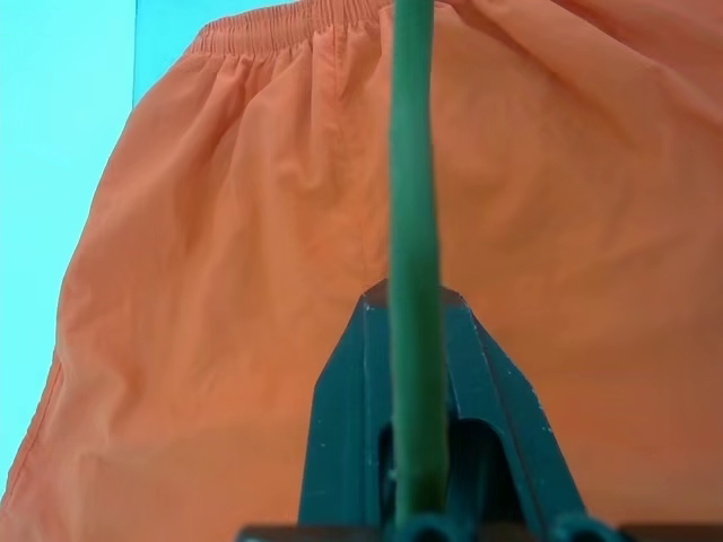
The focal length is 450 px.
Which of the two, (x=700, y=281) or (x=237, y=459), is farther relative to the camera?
(x=237, y=459)

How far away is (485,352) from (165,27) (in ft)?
1.217

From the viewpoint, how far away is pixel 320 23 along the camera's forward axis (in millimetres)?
252

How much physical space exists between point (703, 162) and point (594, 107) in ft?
0.158

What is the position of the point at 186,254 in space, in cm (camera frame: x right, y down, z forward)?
(-10.1, -1.0, 25.9)

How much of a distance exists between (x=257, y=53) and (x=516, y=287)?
0.671 ft

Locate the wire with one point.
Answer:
[414,204]

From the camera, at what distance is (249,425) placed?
0.235 meters

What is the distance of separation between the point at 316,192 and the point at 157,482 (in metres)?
0.183

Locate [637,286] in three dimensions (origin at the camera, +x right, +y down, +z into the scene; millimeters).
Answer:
(113, 6, 181)

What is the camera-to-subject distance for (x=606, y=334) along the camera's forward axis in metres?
0.183

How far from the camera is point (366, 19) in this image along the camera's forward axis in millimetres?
246

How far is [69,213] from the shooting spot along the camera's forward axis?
33.7 cm

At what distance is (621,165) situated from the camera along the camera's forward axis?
0.618ft

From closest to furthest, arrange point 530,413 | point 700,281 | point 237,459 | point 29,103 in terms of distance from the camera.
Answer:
point 530,413
point 700,281
point 237,459
point 29,103

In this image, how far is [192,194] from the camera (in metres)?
0.262

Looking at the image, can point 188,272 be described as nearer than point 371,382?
No

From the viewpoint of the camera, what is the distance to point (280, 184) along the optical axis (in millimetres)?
235
